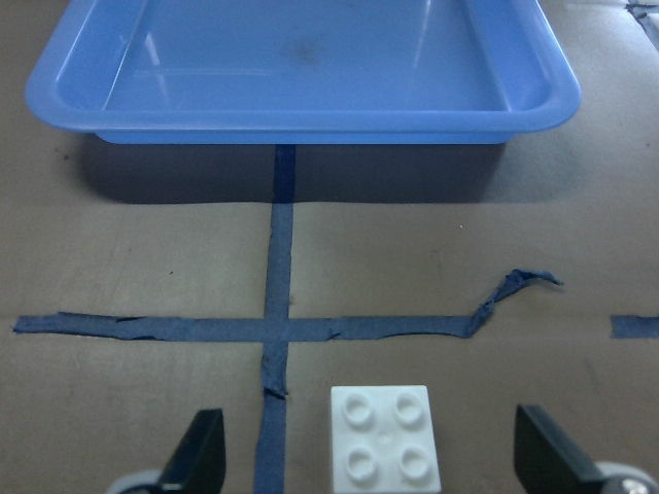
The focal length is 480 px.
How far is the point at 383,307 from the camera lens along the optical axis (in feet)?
0.647

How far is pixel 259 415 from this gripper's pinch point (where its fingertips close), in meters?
0.040

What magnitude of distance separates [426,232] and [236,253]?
0.087 m

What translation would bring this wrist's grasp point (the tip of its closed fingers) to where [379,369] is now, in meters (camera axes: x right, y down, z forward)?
(0.006, -0.012, 0.023)

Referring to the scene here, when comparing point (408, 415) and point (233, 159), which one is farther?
point (233, 159)

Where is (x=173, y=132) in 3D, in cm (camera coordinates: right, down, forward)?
(-7.1, -4.9, 21.0)

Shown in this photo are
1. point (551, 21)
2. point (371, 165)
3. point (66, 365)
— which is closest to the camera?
point (66, 365)

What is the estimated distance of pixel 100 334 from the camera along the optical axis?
188 millimetres

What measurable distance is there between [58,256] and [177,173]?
0.215ft

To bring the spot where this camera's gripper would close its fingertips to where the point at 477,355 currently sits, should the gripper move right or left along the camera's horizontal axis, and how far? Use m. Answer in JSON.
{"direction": "right", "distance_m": 0.045}

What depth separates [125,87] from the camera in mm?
271

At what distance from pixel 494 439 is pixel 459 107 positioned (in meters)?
0.177

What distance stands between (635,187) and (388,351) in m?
0.156

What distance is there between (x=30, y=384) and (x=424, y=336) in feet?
0.494

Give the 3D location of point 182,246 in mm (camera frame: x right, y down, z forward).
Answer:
(-68, 1, 212)

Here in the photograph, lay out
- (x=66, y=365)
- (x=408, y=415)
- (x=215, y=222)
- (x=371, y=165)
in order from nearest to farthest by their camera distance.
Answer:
(x=408, y=415) → (x=66, y=365) → (x=215, y=222) → (x=371, y=165)

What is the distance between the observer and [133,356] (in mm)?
183

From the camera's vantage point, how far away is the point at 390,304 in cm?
19.8

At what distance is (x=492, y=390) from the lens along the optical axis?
178 mm

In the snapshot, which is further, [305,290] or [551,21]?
[551,21]

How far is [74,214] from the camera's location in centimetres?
22.1

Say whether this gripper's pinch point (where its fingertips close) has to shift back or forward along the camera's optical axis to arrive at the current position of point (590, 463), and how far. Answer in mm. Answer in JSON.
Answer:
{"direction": "back", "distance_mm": 47}

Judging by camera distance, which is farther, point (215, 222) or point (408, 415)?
point (215, 222)

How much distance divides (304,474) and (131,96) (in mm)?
219

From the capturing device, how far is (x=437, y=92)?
10.79 inches

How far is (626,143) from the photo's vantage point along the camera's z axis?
0.256 meters

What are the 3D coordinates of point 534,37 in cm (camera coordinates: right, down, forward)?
(10.7, -11.1, 25.6)
